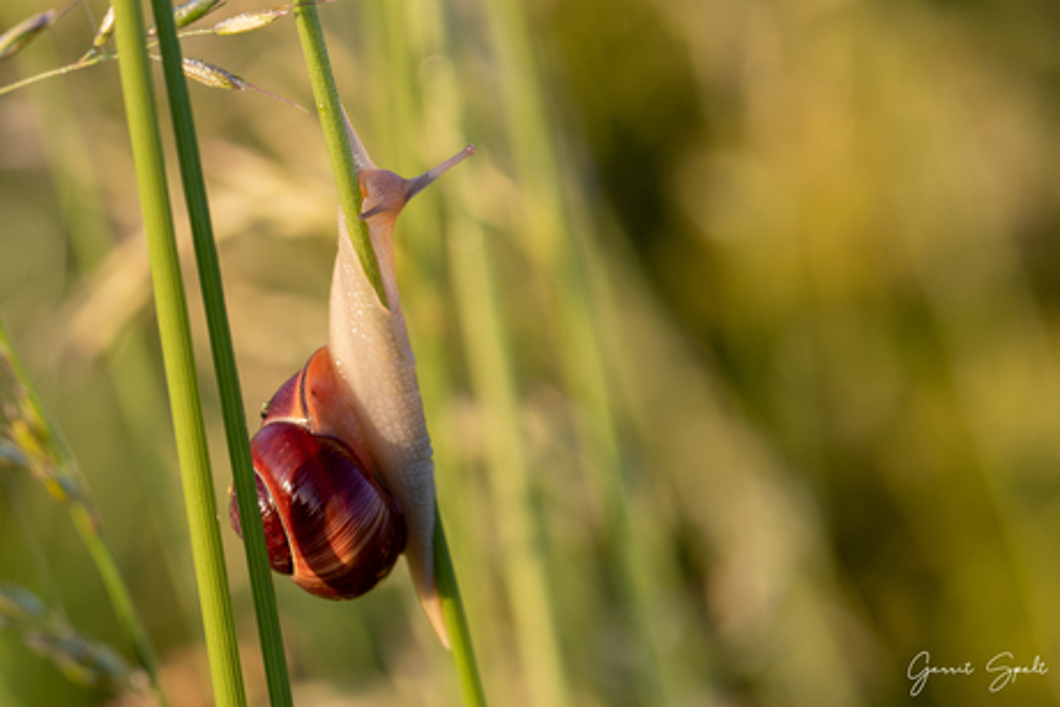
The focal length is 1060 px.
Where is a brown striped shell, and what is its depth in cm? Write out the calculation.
Pixel: (321, 498)
Opposite edges: (279, 390), (358, 595)
Size in pixels = √((358 − 279)² + (595 − 390)²) = 220 px
Physical size ≈ 2.0 cm
Distance from the camera = focal length × physical size / size in pixels = 1060 × 2.0 / 220 = 9.6 cm
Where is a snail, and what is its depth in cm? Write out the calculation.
Pixel: (356, 429)
Opposite edges: (337, 595), (351, 125)
Size in pixels = √((351 − 337)² + (595 − 125)²) = 470 px
Physical size ≈ 4.3 cm
Distance from the camera = focal length × physical size / size in pixels = 1060 × 4.3 / 470 = 9.7 cm
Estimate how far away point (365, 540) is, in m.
0.09
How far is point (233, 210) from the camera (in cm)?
14.4
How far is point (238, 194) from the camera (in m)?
0.15
